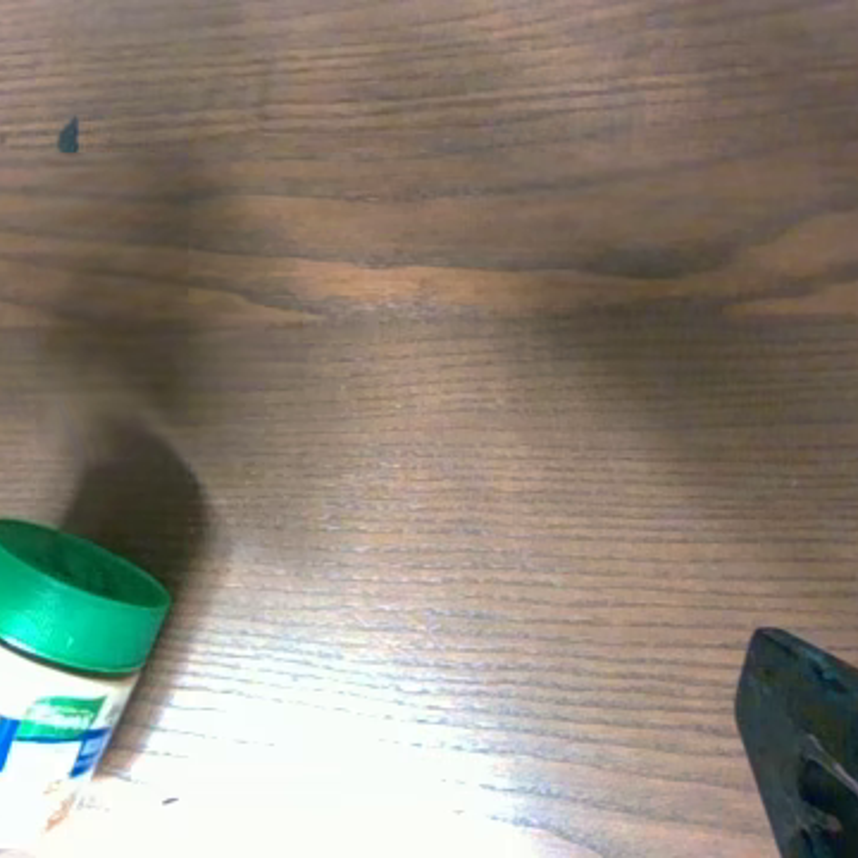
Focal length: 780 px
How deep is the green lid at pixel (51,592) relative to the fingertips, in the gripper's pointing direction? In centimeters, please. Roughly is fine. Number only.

11

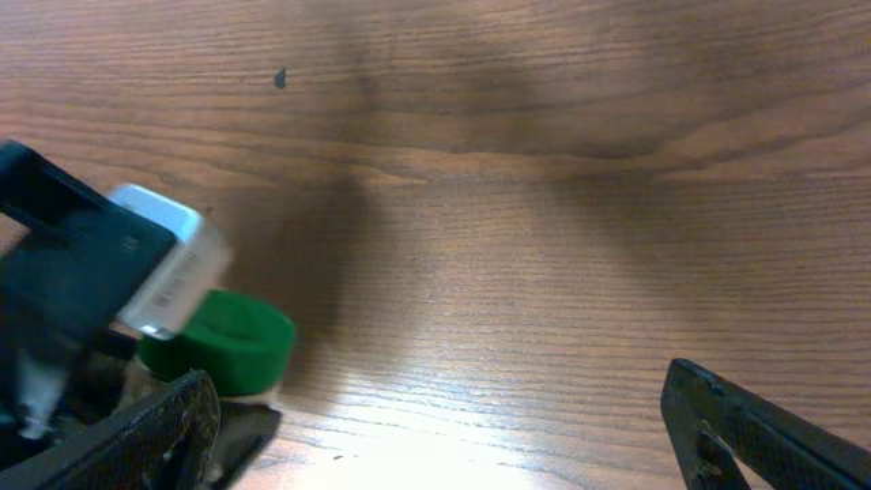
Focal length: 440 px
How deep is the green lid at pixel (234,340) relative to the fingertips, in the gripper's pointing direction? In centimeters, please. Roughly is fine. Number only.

9

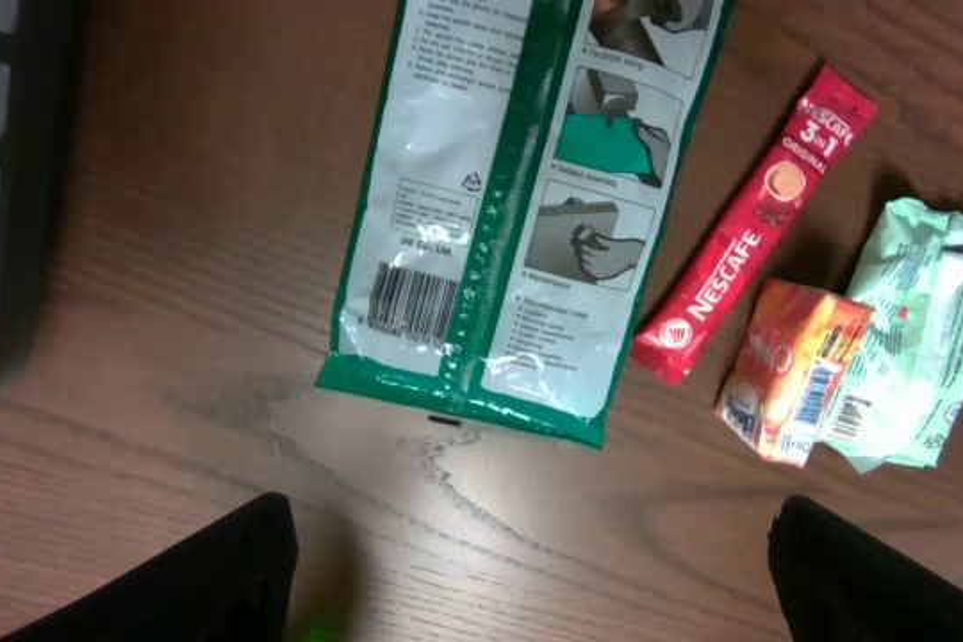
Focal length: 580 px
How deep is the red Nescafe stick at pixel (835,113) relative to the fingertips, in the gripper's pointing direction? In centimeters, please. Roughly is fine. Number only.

20

